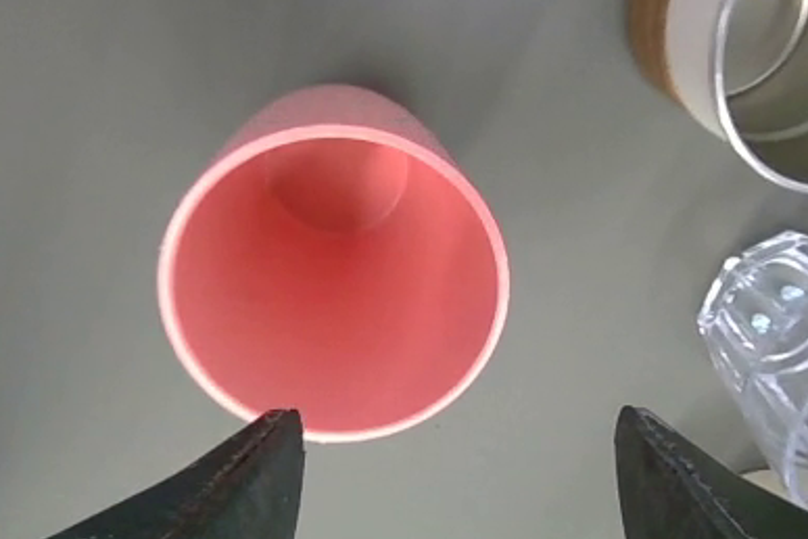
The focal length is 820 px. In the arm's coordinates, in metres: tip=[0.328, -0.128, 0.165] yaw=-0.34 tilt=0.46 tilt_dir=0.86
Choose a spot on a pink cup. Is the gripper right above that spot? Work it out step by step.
Pink cup: pixel (337, 268)
Where the gripper would land: (385, 193)
Error right in the image ~ -0.019 m
Error up in the image ~ -0.018 m
Image right, in the arm's axes = (cos(yaw), sin(yaw)) = (cos(-0.34), sin(-0.34)) = (0.943, -0.333)
Image up, in the arm's axes = (-sin(yaw), cos(yaw)) = (0.333, 0.943)
Move = error right * image right + error up * image up = -0.019 * (0.943, -0.333) + (-0.018) * (0.333, 0.943) = (-0.024, -0.011) m
Target = tip + move = (0.328, -0.128) + (-0.024, -0.011) = (0.304, -0.139) m
Distance to move = sqrt((-0.024)**2 + (-0.011)**2) = 0.026 m
Lined up (within 0.02 m)? 0.026 >= 0.02, so no
